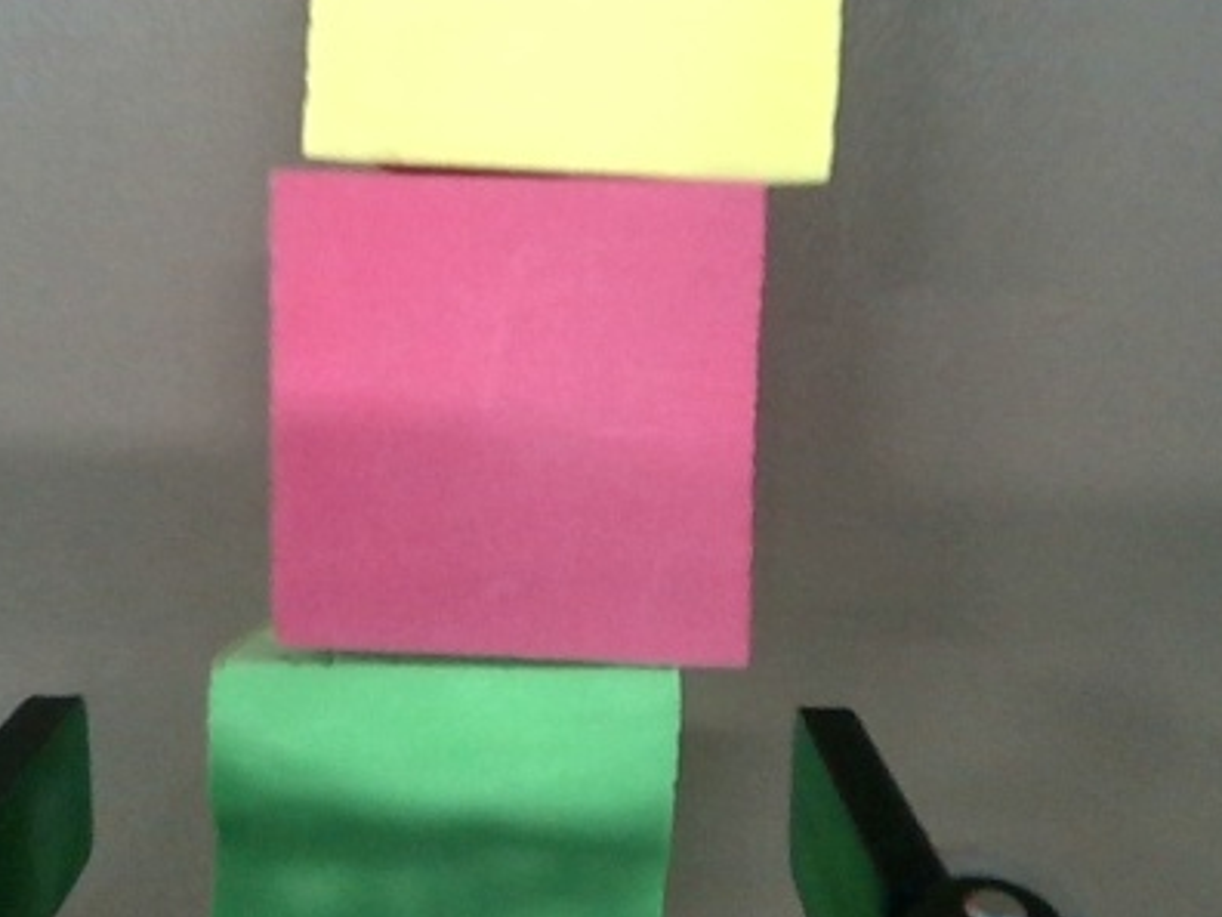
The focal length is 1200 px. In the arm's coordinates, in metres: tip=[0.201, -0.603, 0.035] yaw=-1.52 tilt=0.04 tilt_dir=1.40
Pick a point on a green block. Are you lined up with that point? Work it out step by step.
Green block: pixel (442, 832)
Going straight down, the gripper lands at: (443, 765)
Offset right in the picture ≈ 0.002 m
Offset up in the picture ≈ 0.002 m
Picture right, in the arm's axes = (cos(yaw), sin(yaw)) = (cos(-1.52), sin(-1.52)) = (0.051, -0.999)
Picture up, in the arm's axes = (-sin(yaw), cos(yaw)) = (0.999, 0.051)
Move = offset right * picture right + offset up * picture up = 0.002 * (0.051, -0.999) + 0.002 * (0.999, 0.051) = (0.002, -0.002) m
Target = tip + move = (0.201, -0.603) + (0.002, -0.002) = (0.203, -0.605) m
Distance to move = sqrt(0.002^2 + (-0.002)^2) = 0.003 m
Lined up (within 0.02 m)? 0.003 < 0.02, so yes
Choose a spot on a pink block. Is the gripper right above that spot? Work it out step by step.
Pink block: pixel (513, 362)
Going straight down, the gripper lands at: (443, 765)
Offset right in the picture ≈ 0.012 m
Offset up in the picture ≈ 0.058 m
Picture right, in the arm's axes = (cos(yaw), sin(yaw)) = (cos(-1.52), sin(-1.52)) = (0.051, -0.999)
Picture up, in the arm's axes = (-sin(yaw), cos(yaw)) = (0.999, 0.051)
Move = offset right * picture right + offset up * picture up = 0.012 * (0.051, -0.999) + 0.058 * (0.999, 0.051) = (0.059, -0.009) m
Target = tip + move = (0.201, -0.603) + (0.059, -0.009) = (0.260, -0.612) m
Distance to move = sqrt(0.059^2 + (-0.009)^2) = 0.060 m
Lined up (within 0.02 m)? 0.060 >= 0.02, so no
